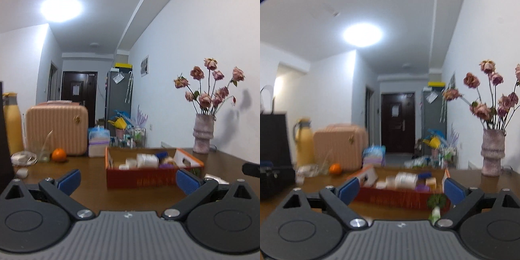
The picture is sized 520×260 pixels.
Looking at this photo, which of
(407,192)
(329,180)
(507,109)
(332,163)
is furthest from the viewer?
(332,163)

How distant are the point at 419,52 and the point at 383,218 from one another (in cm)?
350.2

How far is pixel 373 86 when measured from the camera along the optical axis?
443.8cm

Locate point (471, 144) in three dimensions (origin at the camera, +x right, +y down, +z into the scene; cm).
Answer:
(89.8, 14.2, 146.7)

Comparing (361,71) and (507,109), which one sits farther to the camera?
(361,71)

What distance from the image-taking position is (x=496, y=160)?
0.58 m

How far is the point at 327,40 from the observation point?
2378mm

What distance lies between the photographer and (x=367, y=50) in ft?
9.99

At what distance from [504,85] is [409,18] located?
6.247ft

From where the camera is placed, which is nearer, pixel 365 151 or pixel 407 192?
pixel 407 192

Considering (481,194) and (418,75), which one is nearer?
(481,194)

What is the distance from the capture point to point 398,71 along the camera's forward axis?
4.41 meters

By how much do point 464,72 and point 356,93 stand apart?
7.614ft

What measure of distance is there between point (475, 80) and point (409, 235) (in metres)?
0.65

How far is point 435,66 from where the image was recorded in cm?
347.0

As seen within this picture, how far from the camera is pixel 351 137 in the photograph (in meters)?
0.73

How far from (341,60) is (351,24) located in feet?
3.79

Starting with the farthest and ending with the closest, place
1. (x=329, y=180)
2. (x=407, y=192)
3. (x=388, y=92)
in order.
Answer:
(x=388, y=92) → (x=329, y=180) → (x=407, y=192)

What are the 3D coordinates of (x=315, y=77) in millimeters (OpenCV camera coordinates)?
(-1835, -1296, 3164)

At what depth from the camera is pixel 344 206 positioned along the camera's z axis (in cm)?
6.8

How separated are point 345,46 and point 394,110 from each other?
2.75m

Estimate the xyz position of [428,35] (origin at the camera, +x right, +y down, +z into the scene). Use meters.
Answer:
(0.670, -1.806, 2.324)

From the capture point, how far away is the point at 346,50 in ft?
9.52
